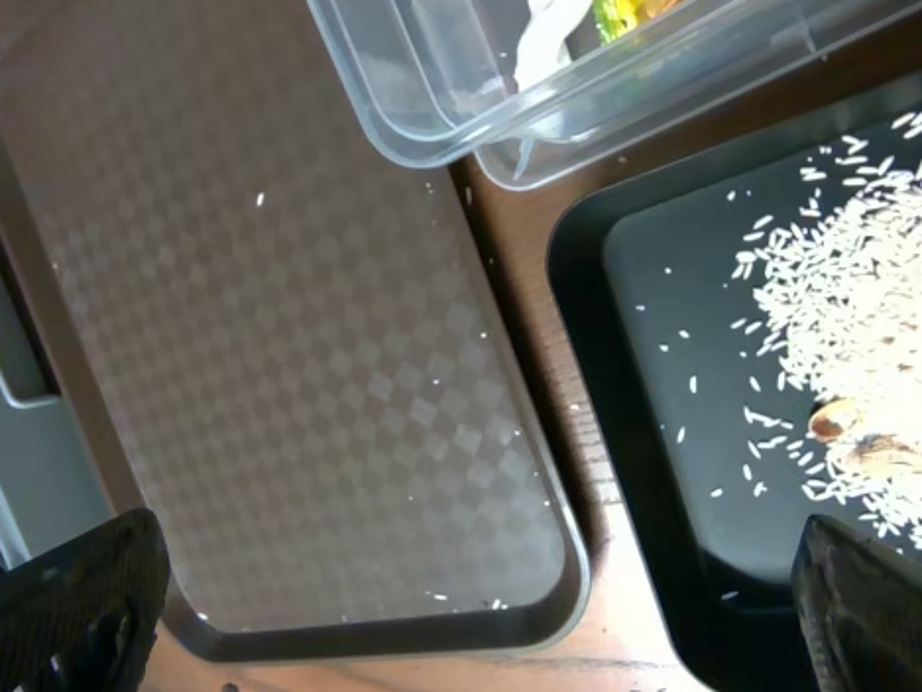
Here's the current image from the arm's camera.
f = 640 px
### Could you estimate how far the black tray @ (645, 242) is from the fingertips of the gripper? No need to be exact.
17 centimeters.

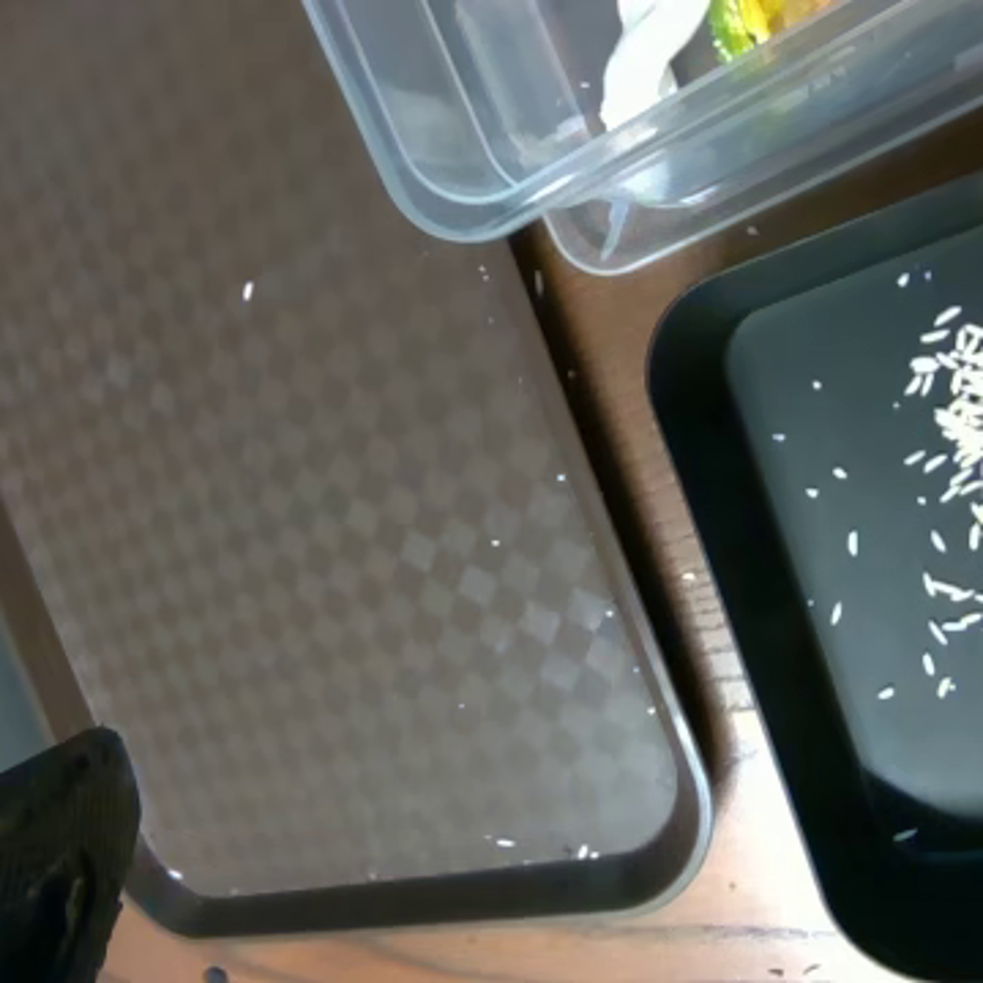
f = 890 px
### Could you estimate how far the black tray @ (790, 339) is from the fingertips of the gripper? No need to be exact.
17 centimeters.

